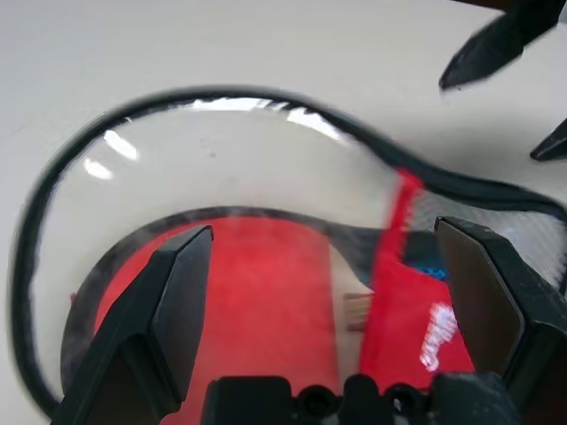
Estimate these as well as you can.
### From where this photo was taken, how far away is point <107, 388>? Round it. Tell me briefly.
Its depth is about 0.07 m.

### Find the distance between point <290, 249> and the camera. Round it. Tell me briefly.
Maybe 0.28 m.

### how far past point <556, 302> is point <488, 237>, depth-wise
Round it. Tell me briefly.
About 0.02 m further away.

### I'd like the distance from the camera to point <491, 385>. Round it. Tell me briefly.
Looks like 0.06 m.

### How far is point <107, 388> located from point <556, 302>? Round it. Tell me briefly.
About 0.09 m apart.

